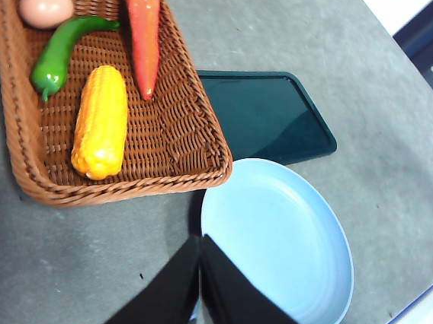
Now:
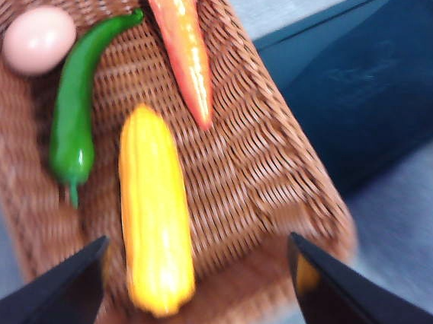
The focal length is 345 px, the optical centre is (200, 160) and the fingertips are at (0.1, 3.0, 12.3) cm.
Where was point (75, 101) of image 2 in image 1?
[62, 44]
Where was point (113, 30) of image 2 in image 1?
[98, 23]
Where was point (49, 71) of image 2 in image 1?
[46, 28]
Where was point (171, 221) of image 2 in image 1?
[116, 120]
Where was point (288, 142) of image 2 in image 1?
[201, 109]
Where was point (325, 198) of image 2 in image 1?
[219, 143]
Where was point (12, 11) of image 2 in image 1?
out of view
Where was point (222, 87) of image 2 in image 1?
[164, 77]
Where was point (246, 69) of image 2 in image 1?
[183, 66]
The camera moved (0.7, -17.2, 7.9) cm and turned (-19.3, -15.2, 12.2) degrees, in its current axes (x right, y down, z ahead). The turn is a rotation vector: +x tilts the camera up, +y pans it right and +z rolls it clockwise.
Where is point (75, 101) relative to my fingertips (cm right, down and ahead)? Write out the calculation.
Match in image 1: (62, 44)
Lens distortion: small
Without the rotation = (62, 44) rotated by (19.3, 15.2, -12.2) degrees = (110, -63)
Disparity in y = -63 - 101 = -164 px
Pixels from centre = -63 - 160 = -223 px
Depth = (focal length * move down - pixels from centre * move ahead) / disparity = (345 * (-17.2) - (-223) * 7.9) / (-164) = (-5934 - (-1761.7)) / (-164) = -4172.3 / (-164) = 25.4 cm
Right of the camera = (x - centre x) * depth / focal length = (75 - 200) * 25.4 / 345 = -9.2 cm
Down from the camera = (y - centre y) * depth / focal length = (101 - 160) * 25.4 / 345 = -4.3 cm
From the fingertips = (right, down, depth) - fingertips = (-9.2, -4.3, 25.4) - (0.1, 3.0, 12.3) = (-9.3, -7.3, 13.1) cm
Is that point where the fingertips would close? no
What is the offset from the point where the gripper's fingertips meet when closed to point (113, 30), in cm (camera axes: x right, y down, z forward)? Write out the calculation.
Match in image 1: (98, 23)
Lens distortion: small
Without the rotation = (98, 23) rotated by (19.3, 15.2, -12.2) degrees = (138, -103)
Disparity in y = -103 - 30 = -133 px
Pixels from centre = -103 - 160 = -263 px
Depth = (focal length * move down - pixels from centre * move ahead) / disparity = (345 * (-17.2) - (-263) * 7.9) / (-133) = (-5934 - (-2077.7)) / (-133) = -3856.3 / (-133) = 29.0 cm
Right of the camera = (x - centre x) * depth / focal length = (113 - 200) * 29.0 / 345 = -7.3 cm
Down from the camera = (y - centre y) * depth / focal length = (30 - 160) * 29.0 / 345 = -10.9 cm
From the fingertips = (right, down, depth) - fingertips = (-7.3, -10.9, 29.0) - (0.1, 3.0, 12.3) = (-7.4, -13.9, 16.7) cm
Is that point where the fingertips would close? no
